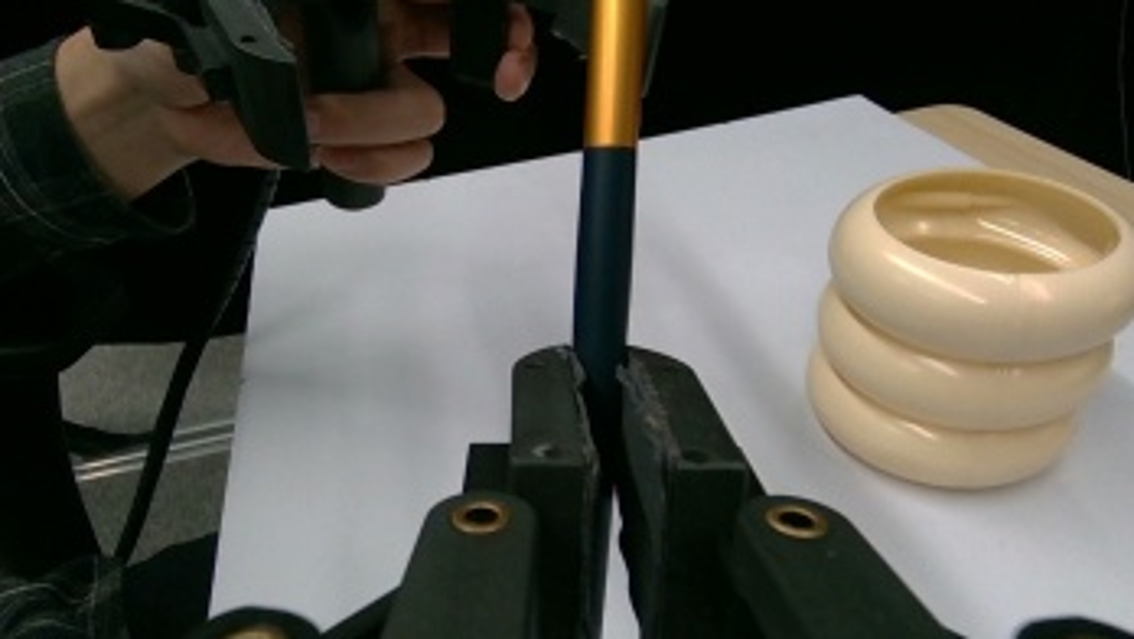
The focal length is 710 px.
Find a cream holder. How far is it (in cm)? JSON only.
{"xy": [956, 392], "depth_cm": 25.1}
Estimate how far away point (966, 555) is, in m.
0.261
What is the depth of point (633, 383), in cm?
8.5
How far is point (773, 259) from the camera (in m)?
0.423
